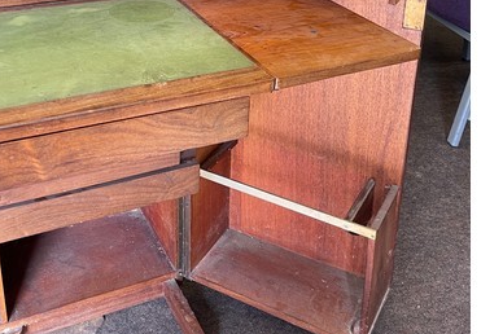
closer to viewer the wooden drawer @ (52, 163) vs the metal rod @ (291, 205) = The wooden drawer.
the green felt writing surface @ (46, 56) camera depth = 1.88 m.
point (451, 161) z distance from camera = 3.11 m.
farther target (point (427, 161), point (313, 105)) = Point (427, 161).
